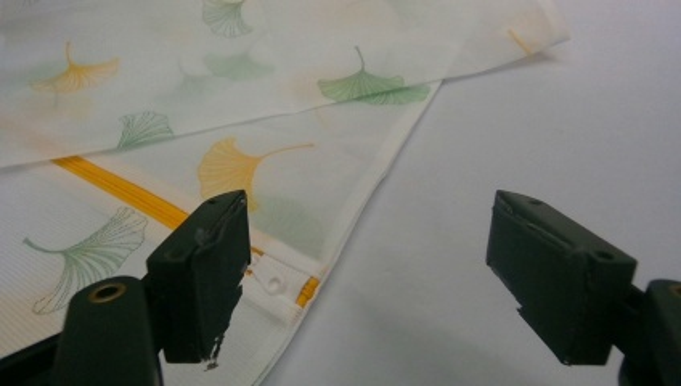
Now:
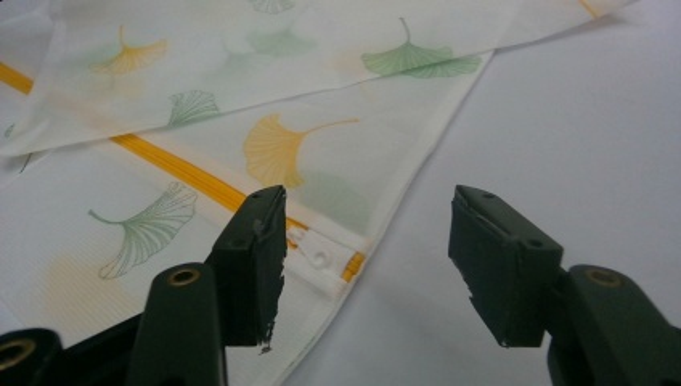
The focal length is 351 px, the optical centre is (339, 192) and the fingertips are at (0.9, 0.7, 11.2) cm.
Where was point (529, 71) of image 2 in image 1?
[473, 101]
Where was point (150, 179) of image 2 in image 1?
[96, 204]
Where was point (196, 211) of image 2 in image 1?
[146, 238]
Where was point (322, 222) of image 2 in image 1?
[276, 247]
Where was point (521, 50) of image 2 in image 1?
[466, 81]
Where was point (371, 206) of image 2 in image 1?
[326, 231]
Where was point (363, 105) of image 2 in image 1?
[319, 130]
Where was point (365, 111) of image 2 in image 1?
[320, 136]
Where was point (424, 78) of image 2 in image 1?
[377, 104]
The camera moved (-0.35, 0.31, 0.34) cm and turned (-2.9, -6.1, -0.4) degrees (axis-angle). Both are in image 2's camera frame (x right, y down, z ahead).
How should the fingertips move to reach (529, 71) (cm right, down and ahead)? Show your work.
Same point in image 1: (473, 101)
Lens distortion: small
Corrected for the turn = (473, 101) rotated by (2.9, 6.1, 0.4) degrees = (521, 78)
Disparity in x = 521 − 529 = -8 px, too small to triangulate
Estimated depth ≈ 20.3 cm
Right of the camera ≈ 11.1 cm
Down from the camera ≈ -7.1 cm
Offset = (right, down, depth) − fingertips = (11.1, -7.1, 20.3) − (0.9, 0.7, 11.2) = (10.2, -7.8, 9.1) cm
Between the fingers? no
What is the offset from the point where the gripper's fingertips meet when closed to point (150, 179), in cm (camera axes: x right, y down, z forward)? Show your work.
Same point in image 1: (96, 204)
Lens distortion: small
Corrected for the turn = (96, 204) rotated by (2.9, 6.1, 0.4) degrees = (148, 185)
Disparity in y = 185 − 179 = 6 px, too small to triangulate
Estimated depth ≈ 18.7 cm
Right of the camera = (x − centre x) × depth ÷ focal length = (150 − 339) × 18.7 ÷ 351 = -10.1 cm
Down from the camera = (y − centre y) × depth ÷ focal length = (179 − 192) × 18.7 ÷ 351 = -0.7 cm
Offset = (right, down, depth) − fingertips = (-10.1, -0.7, 18.7) − (0.9, 0.7, 11.2) = (-11.0, -1.4, 7.5) cm
Between the fingers? no
